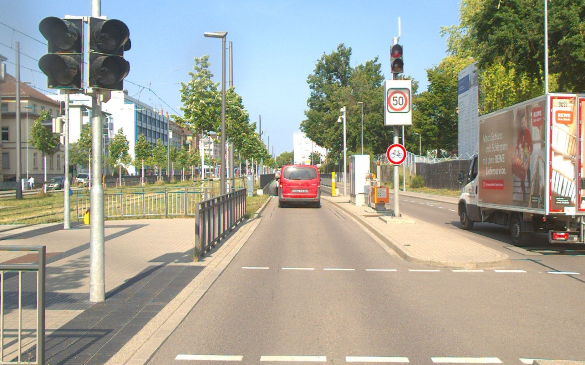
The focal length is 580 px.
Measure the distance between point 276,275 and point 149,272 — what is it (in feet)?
6.17

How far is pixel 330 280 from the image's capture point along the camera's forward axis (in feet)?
27.1

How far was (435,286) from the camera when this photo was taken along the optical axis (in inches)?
309

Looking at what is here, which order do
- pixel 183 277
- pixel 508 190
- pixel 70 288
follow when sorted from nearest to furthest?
pixel 70 288 → pixel 183 277 → pixel 508 190

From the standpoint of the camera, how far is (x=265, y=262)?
972 cm

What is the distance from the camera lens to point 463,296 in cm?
711

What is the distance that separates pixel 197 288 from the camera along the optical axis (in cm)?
752

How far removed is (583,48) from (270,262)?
87.3 ft

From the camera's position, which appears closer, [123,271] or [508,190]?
[123,271]

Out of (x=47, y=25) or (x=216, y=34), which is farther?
(x=216, y=34)

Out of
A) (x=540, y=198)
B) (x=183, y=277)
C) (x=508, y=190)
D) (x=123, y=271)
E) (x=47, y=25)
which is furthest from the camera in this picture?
(x=508, y=190)

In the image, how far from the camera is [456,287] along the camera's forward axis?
7701mm

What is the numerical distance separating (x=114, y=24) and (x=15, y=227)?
13466mm

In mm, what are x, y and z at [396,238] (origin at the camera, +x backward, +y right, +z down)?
(-12495, 2257, 1154)

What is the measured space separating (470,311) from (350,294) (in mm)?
1557

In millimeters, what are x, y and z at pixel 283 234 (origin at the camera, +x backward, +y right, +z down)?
(-14254, -233, 1220)

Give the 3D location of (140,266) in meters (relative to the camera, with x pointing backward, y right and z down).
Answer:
(-9.18, -2.39, 1.26)

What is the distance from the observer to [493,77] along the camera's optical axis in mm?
55616

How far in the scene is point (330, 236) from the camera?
550 inches

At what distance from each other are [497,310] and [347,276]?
101 inches

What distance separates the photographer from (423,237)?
41.5 ft

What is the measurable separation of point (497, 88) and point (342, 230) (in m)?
44.9
